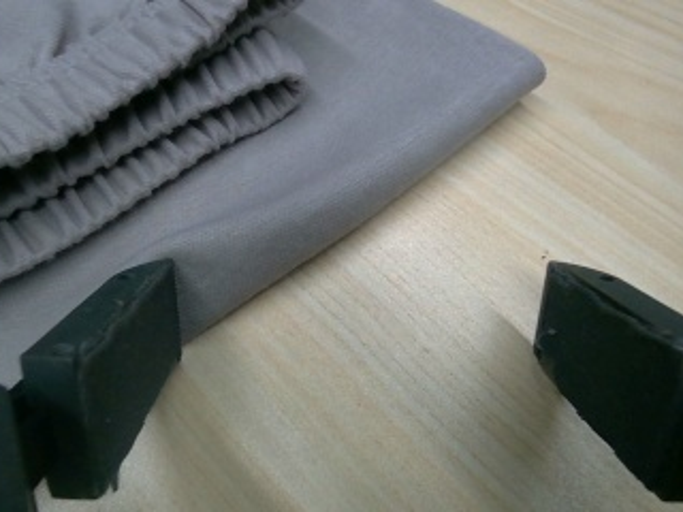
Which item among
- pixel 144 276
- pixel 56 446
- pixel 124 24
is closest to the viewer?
pixel 56 446

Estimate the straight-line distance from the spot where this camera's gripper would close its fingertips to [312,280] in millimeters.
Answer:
10

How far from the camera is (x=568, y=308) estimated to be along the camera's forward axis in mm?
81

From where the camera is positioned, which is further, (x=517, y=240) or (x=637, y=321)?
(x=517, y=240)

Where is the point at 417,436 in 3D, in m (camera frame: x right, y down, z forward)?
(0.015, 0.037, 0.095)

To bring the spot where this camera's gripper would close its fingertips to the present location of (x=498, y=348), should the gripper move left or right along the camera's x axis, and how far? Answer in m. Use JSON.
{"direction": "right", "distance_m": 0.032}

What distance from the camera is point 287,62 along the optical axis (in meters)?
0.115

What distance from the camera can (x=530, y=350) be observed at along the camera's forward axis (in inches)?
4.12

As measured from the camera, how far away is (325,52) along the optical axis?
13.4cm

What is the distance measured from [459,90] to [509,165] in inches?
1.07

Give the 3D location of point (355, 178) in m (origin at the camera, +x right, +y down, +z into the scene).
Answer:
(0.003, -0.017, 0.100)

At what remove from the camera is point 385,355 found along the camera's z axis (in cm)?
10.3

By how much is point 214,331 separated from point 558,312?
66 mm

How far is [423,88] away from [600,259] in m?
0.061

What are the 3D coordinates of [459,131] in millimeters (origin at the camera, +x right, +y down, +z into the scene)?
(29, -31, 118)

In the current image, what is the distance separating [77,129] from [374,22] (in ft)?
0.296

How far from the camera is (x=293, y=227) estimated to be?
0.310 ft

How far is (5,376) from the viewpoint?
8.2 centimetres

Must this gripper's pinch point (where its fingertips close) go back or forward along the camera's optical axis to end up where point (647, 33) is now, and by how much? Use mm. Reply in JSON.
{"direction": "forward", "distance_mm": 49}

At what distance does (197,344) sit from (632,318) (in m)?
0.077

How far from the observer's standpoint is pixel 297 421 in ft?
0.312

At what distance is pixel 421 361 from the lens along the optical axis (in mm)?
102

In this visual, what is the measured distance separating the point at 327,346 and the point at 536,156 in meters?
0.080

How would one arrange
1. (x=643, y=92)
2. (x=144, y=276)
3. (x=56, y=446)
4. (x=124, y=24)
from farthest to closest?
(x=643, y=92) → (x=124, y=24) → (x=144, y=276) → (x=56, y=446)

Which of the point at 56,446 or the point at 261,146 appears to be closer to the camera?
the point at 56,446

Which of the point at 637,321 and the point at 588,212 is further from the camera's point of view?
the point at 588,212

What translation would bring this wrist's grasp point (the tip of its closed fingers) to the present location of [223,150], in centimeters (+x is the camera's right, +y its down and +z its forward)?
(-3.4, -3.4, 0.7)
